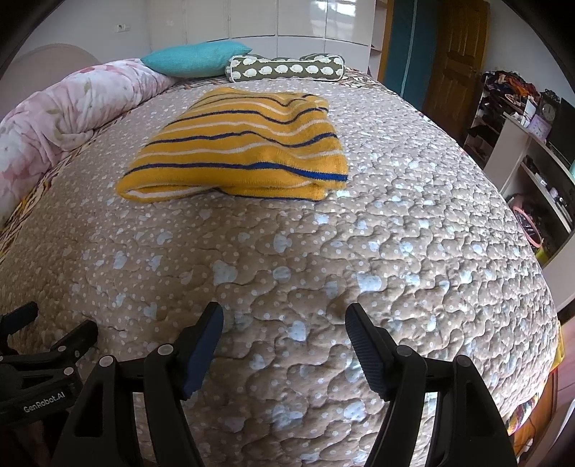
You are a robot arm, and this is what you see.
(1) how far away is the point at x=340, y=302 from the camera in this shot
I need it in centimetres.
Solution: 13.5 centimetres
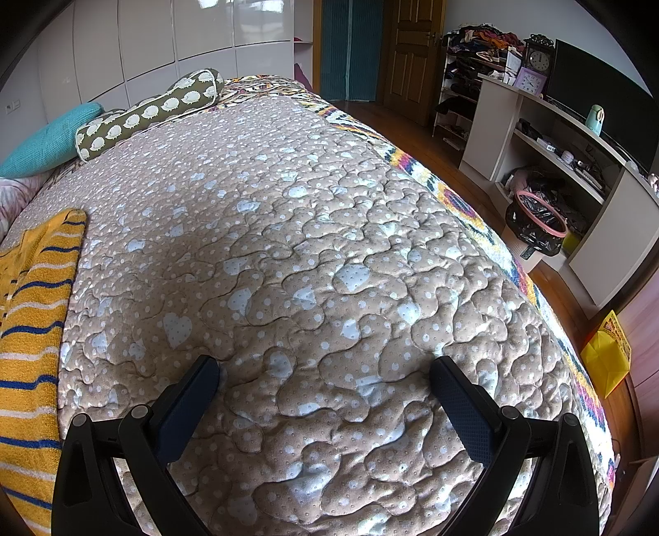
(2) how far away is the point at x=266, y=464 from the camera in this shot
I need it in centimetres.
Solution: 7.4 centimetres
